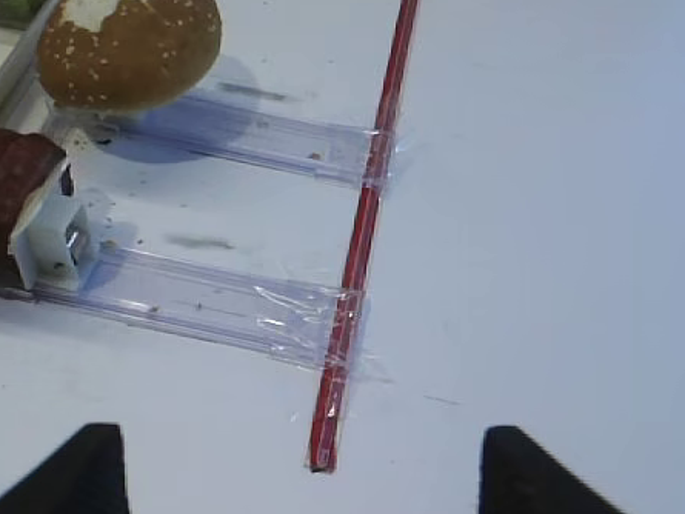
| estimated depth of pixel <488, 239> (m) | 0.378 |
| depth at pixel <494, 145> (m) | 0.419 |
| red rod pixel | <368, 191> |
